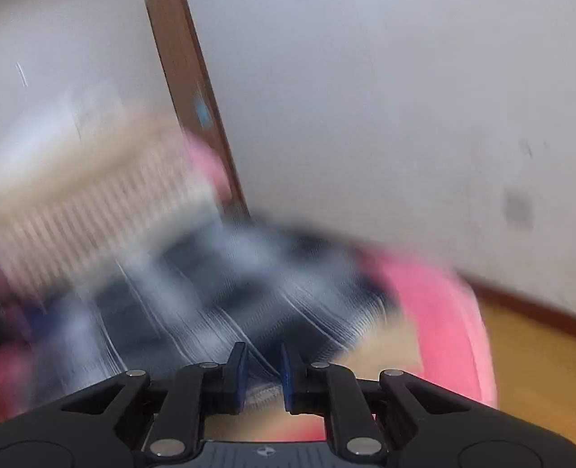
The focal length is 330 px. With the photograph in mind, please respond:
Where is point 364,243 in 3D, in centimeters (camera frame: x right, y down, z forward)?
(32.3, 3.5, 140.7)

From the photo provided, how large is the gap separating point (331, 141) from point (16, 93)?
248.1 centimetres

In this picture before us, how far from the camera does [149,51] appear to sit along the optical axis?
7.882 feet

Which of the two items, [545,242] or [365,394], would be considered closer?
[365,394]

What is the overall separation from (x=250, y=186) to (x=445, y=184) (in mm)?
1325

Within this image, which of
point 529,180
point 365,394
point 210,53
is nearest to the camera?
point 365,394

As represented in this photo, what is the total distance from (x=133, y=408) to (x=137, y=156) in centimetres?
35.5

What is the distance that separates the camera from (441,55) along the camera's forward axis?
790 millimetres

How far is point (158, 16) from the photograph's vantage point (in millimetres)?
2113

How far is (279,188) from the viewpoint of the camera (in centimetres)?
179.4

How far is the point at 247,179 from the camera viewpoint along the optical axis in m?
2.065

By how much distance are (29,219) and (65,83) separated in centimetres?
262.5

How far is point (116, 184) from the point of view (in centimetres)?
34.4

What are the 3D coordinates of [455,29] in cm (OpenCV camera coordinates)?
(46.3, -57.0, 71.2)

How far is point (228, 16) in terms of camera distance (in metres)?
1.477

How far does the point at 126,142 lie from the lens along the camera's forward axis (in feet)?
1.166

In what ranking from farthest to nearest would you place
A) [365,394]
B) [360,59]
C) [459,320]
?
[360,59] > [459,320] > [365,394]

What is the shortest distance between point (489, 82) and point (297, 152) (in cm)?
96.0

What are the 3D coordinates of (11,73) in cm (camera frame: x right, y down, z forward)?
(-215.1, -138.2, 177.5)

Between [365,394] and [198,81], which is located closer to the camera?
[365,394]

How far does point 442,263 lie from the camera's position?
1.091m

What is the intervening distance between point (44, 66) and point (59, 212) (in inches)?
106.55

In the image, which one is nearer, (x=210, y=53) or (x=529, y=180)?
(x=529, y=180)
